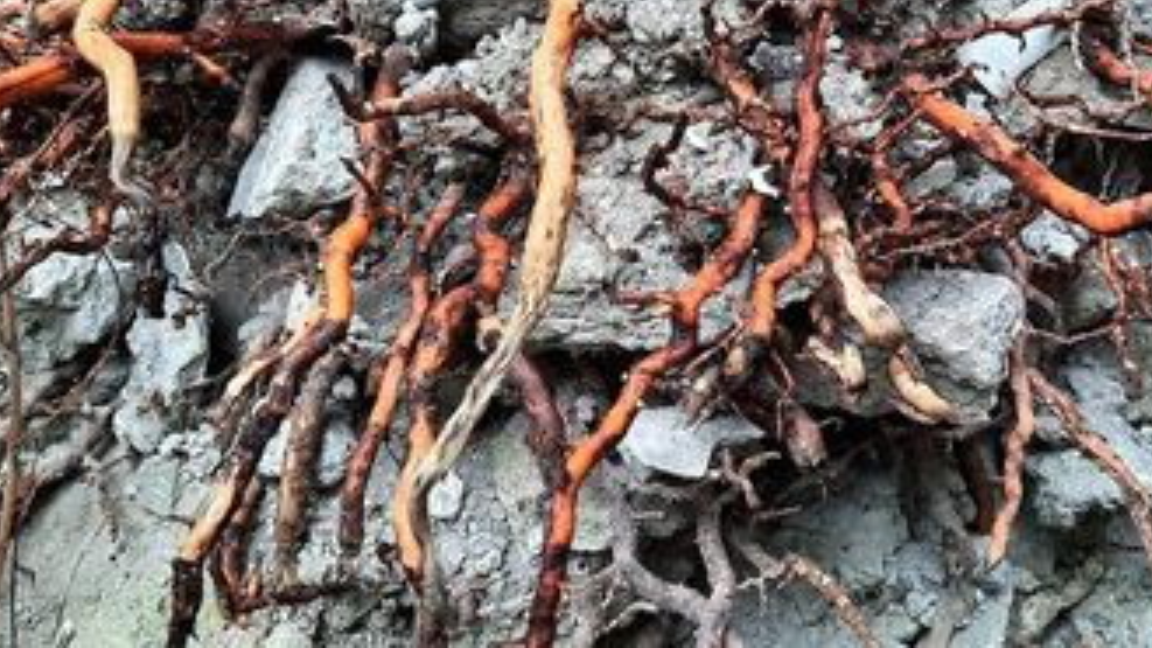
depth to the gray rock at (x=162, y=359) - 141.4 cm
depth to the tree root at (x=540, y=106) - 121.4 cm
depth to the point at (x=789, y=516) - 135.7 cm
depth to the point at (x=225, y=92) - 146.1 cm
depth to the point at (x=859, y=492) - 138.3 cm
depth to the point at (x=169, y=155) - 143.7 cm
